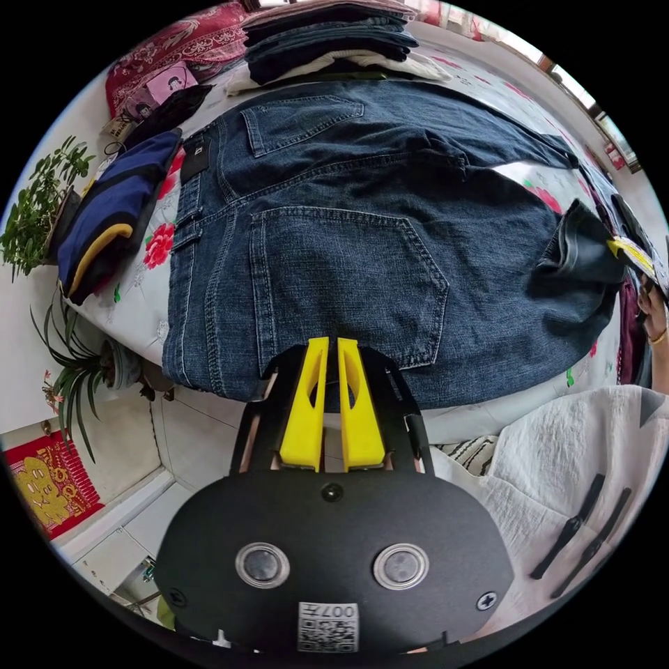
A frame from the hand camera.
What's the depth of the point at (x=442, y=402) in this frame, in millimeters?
That's 155 mm.
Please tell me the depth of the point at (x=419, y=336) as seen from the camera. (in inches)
Maybe 6 in.
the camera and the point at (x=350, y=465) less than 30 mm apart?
no
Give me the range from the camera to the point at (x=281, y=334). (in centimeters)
Roughly 16 cm from the viewpoint.
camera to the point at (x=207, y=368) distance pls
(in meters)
Estimated at 0.16 m.
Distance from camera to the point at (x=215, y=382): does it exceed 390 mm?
no
